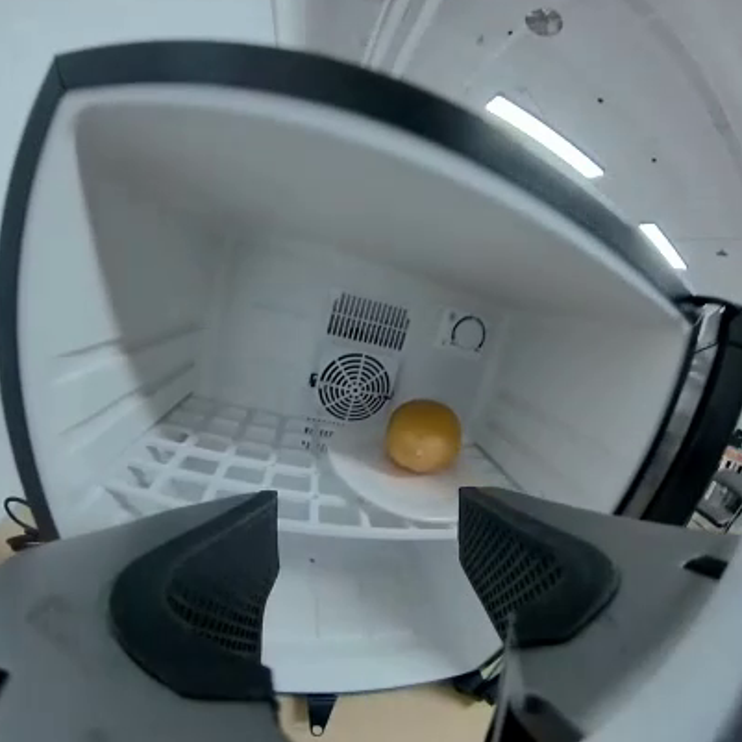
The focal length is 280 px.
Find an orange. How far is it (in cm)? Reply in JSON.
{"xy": [420, 437], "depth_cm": 22.4}
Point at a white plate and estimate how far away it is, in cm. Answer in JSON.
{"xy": [383, 489], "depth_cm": 20.8}
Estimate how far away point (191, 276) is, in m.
0.20
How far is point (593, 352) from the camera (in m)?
0.20
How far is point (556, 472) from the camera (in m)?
0.21
